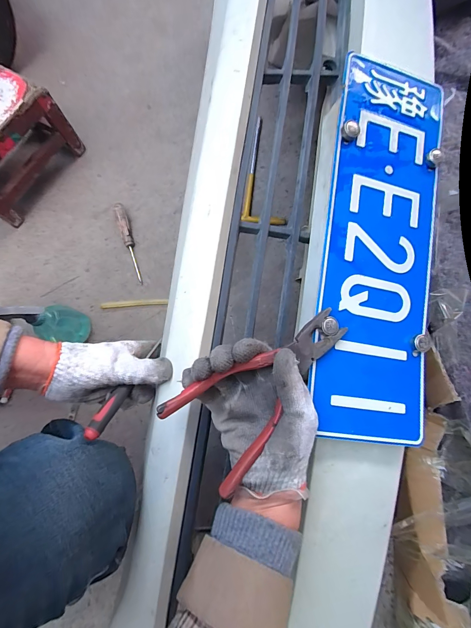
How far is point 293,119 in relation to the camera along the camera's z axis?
2.542 feet

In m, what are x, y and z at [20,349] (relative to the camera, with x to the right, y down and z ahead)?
(-0.211, 0.035, 0.295)

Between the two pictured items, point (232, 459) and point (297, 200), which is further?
point (297, 200)

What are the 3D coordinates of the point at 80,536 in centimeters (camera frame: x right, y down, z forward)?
(-13.1, 18.6, 25.2)

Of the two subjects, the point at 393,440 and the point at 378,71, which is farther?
the point at 378,71

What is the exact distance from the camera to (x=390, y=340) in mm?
331

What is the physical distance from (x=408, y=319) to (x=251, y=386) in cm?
19.5

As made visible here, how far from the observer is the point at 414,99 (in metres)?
0.37

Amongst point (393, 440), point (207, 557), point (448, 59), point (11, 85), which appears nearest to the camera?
point (207, 557)

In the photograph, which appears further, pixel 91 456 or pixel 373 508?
pixel 373 508

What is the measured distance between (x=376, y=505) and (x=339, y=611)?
12.1 centimetres

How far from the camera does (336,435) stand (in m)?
0.30

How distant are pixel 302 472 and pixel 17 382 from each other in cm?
29.1

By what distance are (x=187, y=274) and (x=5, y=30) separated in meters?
1.00

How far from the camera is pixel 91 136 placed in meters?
0.81

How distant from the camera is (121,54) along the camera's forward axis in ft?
2.96

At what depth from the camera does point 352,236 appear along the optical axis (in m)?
0.33

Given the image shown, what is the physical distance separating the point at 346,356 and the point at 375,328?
0.05m

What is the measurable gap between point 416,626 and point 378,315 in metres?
0.45

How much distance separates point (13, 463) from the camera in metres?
0.29

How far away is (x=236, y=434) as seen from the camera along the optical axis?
29.1 cm

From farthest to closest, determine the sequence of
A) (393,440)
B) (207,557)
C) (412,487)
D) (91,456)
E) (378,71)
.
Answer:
(412,487)
(378,71)
(393,440)
(91,456)
(207,557)

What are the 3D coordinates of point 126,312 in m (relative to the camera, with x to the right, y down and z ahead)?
(-0.251, -0.003, 0.690)
